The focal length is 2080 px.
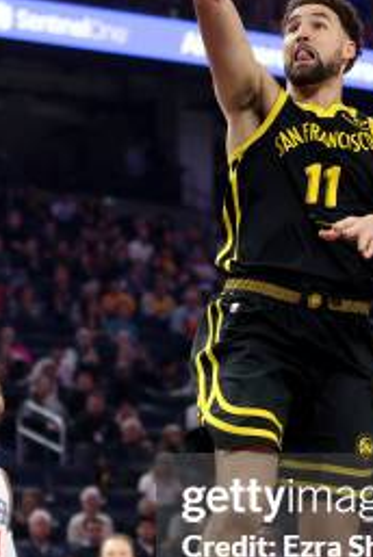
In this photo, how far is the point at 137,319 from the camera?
25.2 m

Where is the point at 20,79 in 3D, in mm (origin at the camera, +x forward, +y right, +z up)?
(32511, -2575, 3099)

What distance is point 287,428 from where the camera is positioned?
6123mm

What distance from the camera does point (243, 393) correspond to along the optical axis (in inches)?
234

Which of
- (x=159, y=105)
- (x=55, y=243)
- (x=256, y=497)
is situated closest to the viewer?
(x=256, y=497)

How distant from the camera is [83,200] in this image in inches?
1126

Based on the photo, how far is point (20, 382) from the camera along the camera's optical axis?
22.0 m

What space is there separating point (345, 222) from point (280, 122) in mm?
530

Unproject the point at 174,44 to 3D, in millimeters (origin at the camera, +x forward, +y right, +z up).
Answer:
(28614, -162, 3210)

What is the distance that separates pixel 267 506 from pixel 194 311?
19.5 meters

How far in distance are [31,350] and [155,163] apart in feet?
28.1

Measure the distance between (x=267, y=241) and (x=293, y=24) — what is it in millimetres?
655

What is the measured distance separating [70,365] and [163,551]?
13.6 meters

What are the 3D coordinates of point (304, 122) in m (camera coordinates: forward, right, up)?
(6.24, 0.35, 0.47)

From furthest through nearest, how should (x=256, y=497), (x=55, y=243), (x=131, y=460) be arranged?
(x=55, y=243) → (x=131, y=460) → (x=256, y=497)

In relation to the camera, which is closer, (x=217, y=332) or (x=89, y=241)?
(x=217, y=332)

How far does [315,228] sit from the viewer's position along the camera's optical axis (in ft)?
20.1

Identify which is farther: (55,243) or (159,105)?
(159,105)

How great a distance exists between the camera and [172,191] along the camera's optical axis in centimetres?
3110

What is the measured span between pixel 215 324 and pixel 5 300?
59.6 feet

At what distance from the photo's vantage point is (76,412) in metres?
22.5

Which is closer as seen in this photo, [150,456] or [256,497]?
[256,497]

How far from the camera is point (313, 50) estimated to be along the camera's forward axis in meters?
6.18
